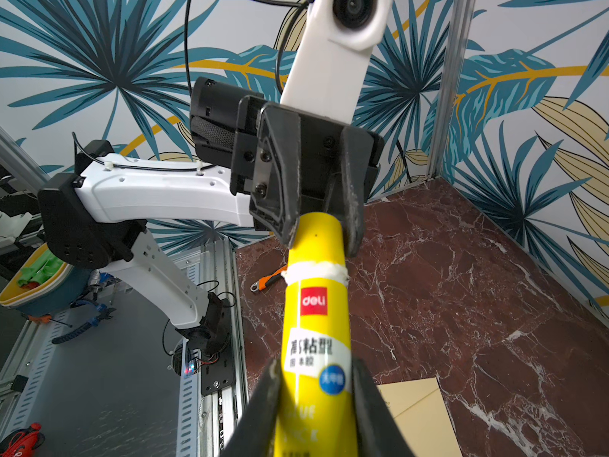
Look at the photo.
What's the depth to point <165, 73>? Answer in centimeters. No need to be exact.

52

What's the depth to point <451, 434>? Answer in centimeters. No need to be exact.

43

What's the depth to point <90, 387>? Answer in centimeters. No need to be exact.

60

What's the depth to point <499, 368>? Answer in centimeters. No need to be exact.

47

What's the depth to point <30, 362>? Answer in centimeters. No need to be exact.

67

